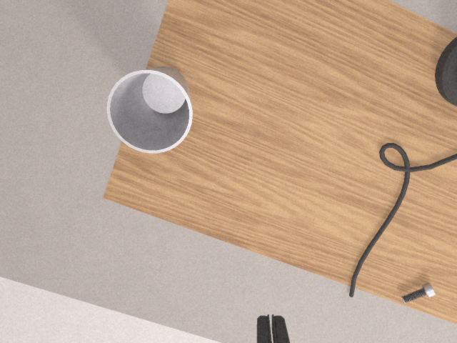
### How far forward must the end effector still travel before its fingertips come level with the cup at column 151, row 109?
about 35.6 cm

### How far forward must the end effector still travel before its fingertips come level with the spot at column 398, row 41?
about 36.8 cm

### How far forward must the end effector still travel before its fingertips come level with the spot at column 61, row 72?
about 36.2 cm

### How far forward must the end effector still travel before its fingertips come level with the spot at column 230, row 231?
about 36.9 cm

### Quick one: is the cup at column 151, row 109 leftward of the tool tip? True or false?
true

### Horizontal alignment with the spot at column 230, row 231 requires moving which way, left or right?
left

